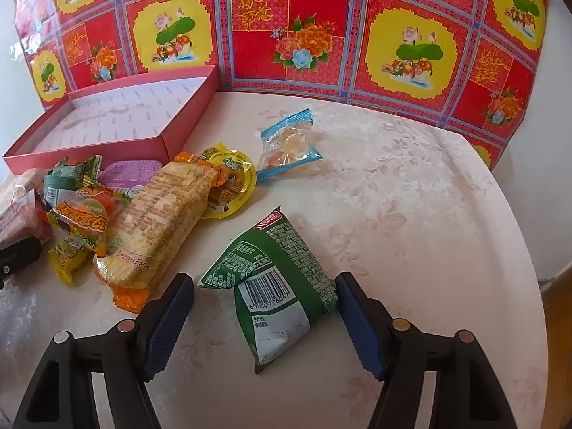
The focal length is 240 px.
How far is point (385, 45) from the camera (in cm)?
20.1
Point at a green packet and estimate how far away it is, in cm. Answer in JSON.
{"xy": [283, 290], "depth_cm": 9.2}
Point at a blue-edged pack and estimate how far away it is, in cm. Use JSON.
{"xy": [287, 149], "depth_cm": 17.5}
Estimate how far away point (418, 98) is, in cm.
23.7
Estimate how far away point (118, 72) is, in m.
0.271
